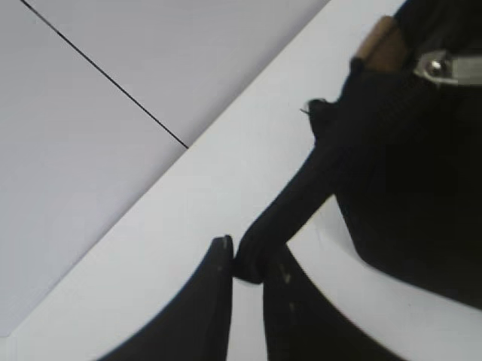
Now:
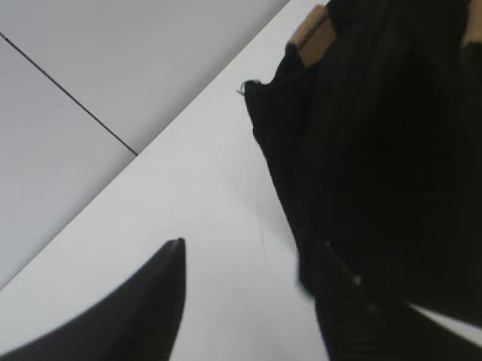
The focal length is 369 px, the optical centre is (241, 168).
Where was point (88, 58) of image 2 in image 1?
[141, 54]
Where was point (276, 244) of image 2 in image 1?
[332, 241]
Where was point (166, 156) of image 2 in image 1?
[216, 149]
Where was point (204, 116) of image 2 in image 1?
[252, 107]
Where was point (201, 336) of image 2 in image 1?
[257, 331]
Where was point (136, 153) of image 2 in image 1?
[187, 146]
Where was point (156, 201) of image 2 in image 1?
[207, 194]
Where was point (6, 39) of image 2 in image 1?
[65, 39]
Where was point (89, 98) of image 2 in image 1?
[142, 94]
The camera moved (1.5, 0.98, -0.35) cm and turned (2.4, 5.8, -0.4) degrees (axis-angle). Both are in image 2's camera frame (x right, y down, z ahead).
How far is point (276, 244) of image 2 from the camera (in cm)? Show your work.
Same point in image 1: (332, 241)
Lens distortion: small
Corrected for the turn = (332, 241) rotated by (-2.4, -5.8, 0.4) degrees = (293, 256)
Parallax in x = 293 - 276 = 17 px
Pixels from centre = 293 - 241 = 52 px
Depth = (focal length * move right - pixels from centre * move ahead) / parallax = (369 * 1.5 - 52 * (-0.35)) / 17 = (553.5 - (-18.2)) / 17 = 571.7 / 17 = 33.6 cm
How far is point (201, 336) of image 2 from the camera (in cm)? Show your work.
Same point in image 1: (257, 331)
Lens distortion: small
Corrected for the turn = (257, 331) rotated by (-2.4, -5.8, 0.4) degrees = (218, 350)
Parallax in x = 218 - 201 = 17 px
Pixels from centre = 218 - 241 = -23 px
Depth = (focal length * move right - pixels from centre * move ahead) / parallax = (369 * 1.5 - (-23) * (-0.35)) / 17 = (553.5 - 8.05) / 17 = 545.45 / 17 = 32.1 cm
